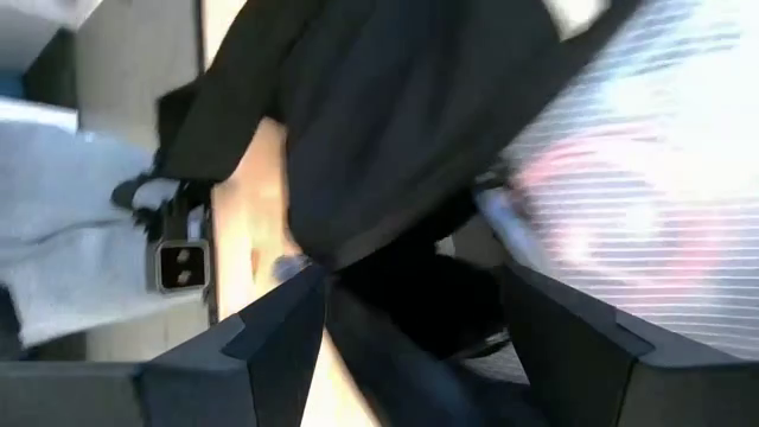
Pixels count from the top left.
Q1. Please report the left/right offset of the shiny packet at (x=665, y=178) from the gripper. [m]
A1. Right 0.111 m

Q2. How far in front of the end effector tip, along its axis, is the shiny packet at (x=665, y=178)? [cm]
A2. About 6.1 cm

